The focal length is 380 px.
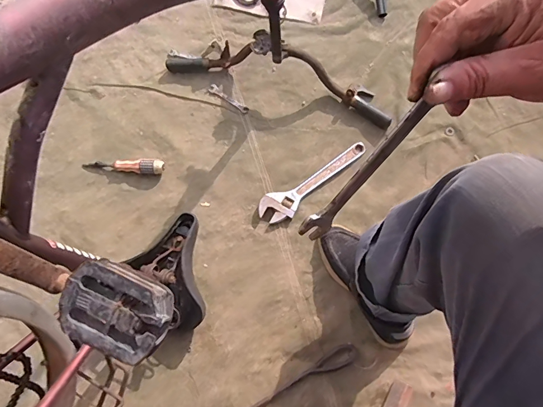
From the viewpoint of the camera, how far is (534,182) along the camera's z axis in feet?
1.081

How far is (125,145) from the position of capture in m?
0.896

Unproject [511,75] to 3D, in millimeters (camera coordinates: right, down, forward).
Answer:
(140, -75, 215)

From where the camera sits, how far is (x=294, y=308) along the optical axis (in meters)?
0.782

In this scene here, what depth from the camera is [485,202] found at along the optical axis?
34.1 centimetres

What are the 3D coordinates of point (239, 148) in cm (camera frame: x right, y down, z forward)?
(-7.4, -12.9, 89.4)

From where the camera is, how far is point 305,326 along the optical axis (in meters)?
0.768

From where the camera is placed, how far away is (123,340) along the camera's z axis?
0.331 meters

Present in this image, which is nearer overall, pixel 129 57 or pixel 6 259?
pixel 6 259

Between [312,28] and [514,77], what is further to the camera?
[312,28]

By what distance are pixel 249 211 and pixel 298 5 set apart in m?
0.587

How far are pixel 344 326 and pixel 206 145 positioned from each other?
1.673ft

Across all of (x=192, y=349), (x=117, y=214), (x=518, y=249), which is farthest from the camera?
(x=117, y=214)

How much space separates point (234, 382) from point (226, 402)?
0.123 ft

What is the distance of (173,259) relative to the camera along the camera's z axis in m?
0.771

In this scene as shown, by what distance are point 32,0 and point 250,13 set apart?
81.1 cm

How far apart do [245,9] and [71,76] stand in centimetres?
47.5

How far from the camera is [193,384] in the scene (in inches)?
29.31

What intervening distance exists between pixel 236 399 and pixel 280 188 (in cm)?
44.0

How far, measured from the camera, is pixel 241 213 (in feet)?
2.796

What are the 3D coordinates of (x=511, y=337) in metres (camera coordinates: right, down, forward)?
(0.214, 0.119, 0.330)

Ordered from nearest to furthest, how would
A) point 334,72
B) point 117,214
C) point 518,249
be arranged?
1. point 518,249
2. point 117,214
3. point 334,72

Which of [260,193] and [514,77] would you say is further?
[260,193]
